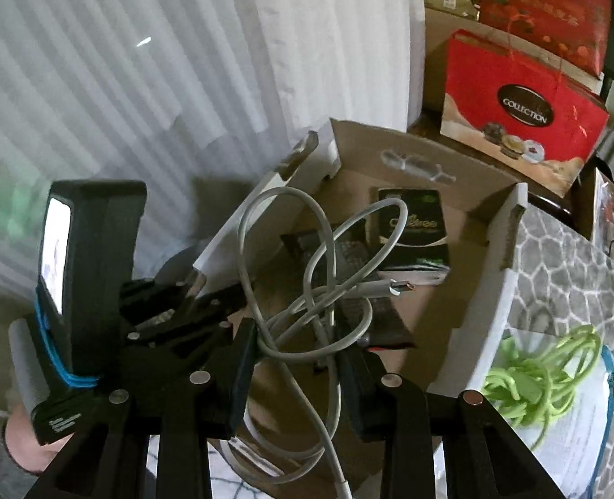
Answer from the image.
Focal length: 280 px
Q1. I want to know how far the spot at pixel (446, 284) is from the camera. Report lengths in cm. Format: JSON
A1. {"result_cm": 19.3}

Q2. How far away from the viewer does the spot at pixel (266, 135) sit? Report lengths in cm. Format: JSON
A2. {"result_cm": 35.4}

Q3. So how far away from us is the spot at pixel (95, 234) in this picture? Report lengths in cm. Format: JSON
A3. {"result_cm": 7.3}

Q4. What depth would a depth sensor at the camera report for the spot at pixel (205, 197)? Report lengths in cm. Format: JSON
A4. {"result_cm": 42.0}

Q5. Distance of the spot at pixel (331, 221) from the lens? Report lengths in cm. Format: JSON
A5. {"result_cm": 24.2}

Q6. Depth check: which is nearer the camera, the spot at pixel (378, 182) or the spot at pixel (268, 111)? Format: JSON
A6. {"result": "spot at pixel (378, 182)"}

